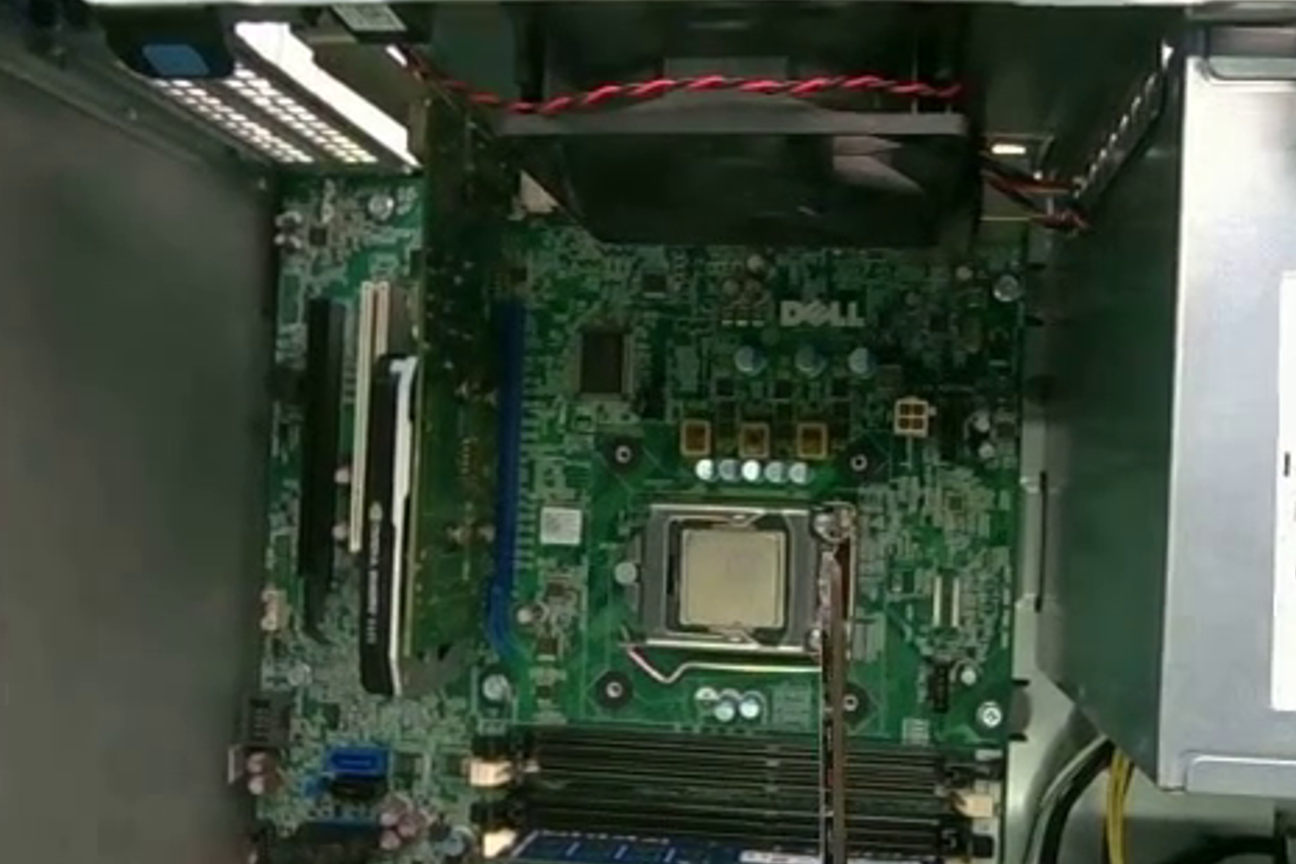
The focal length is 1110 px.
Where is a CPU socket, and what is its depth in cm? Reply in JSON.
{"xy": [726, 567], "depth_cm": 34.4}
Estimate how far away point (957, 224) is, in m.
0.305
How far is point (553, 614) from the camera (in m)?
0.354
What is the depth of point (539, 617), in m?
0.354
